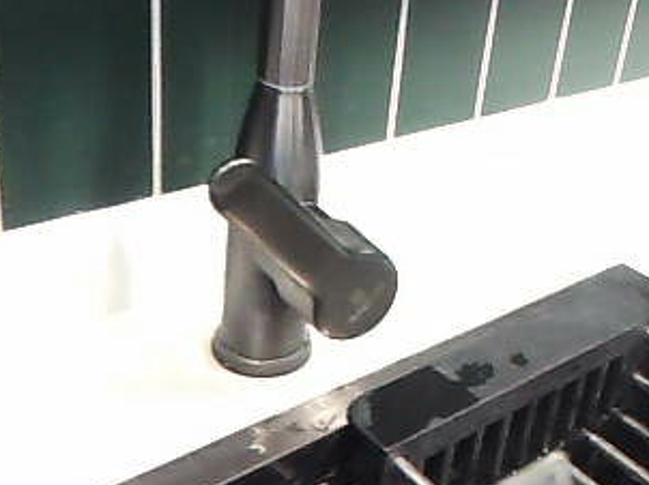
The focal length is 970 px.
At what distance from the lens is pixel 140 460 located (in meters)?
0.42

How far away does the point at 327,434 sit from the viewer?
0.43 m

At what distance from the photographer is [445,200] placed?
0.64 meters

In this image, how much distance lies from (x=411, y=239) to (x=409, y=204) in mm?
24

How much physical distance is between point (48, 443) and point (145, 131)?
14.9cm

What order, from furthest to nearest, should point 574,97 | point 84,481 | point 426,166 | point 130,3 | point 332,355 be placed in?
point 574,97
point 426,166
point 332,355
point 130,3
point 84,481

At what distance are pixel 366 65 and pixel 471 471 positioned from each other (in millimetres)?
231

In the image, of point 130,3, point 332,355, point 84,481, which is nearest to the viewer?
point 84,481

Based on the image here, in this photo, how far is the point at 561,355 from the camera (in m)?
0.49

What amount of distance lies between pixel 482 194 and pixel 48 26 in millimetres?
324

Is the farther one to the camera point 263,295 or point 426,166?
point 426,166

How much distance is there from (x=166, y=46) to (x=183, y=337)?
140 mm

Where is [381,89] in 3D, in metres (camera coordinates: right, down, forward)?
(0.033, -0.090, 0.569)

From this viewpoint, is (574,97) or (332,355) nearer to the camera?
(332,355)

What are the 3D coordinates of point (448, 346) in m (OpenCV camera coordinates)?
(0.063, 0.053, 0.495)

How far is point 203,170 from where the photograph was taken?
513 millimetres

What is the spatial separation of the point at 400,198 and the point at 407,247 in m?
0.03

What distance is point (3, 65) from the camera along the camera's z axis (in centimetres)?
42.6

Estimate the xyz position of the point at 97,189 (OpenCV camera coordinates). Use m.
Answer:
(-0.105, -0.025, 0.480)

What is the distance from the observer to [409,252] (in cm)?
58.9

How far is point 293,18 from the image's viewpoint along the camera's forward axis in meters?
0.40

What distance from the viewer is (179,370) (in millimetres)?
472
